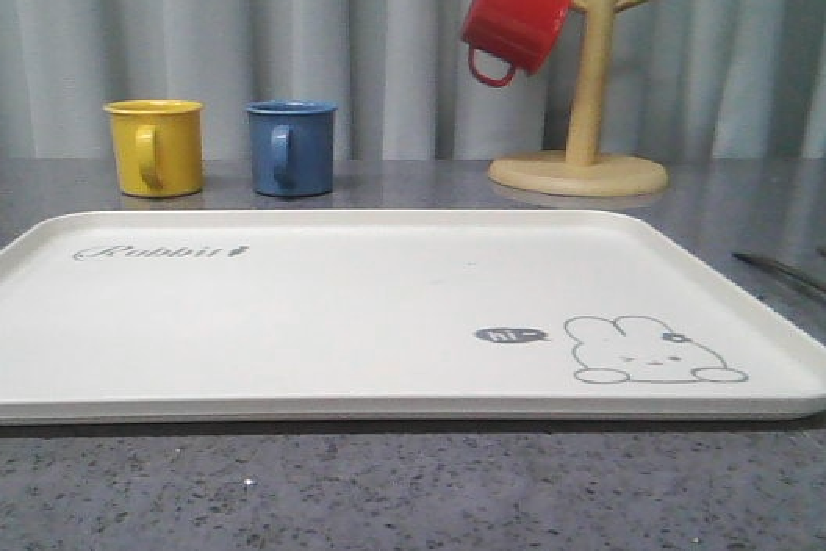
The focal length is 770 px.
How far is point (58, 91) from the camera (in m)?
0.748
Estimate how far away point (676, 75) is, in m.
0.804
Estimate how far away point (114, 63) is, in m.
0.778
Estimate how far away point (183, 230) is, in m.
0.504
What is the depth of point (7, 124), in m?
0.828
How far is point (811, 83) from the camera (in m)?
0.765
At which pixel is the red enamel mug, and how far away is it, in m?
(524, 27), 0.609 m
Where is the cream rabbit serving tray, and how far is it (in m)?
(700, 337), 0.346 m
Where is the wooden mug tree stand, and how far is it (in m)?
(582, 169), 0.667 m
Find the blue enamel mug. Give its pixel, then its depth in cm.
(293, 141), 59.1 cm
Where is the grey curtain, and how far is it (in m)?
(703, 72), 0.811 m
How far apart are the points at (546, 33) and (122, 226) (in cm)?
36.5
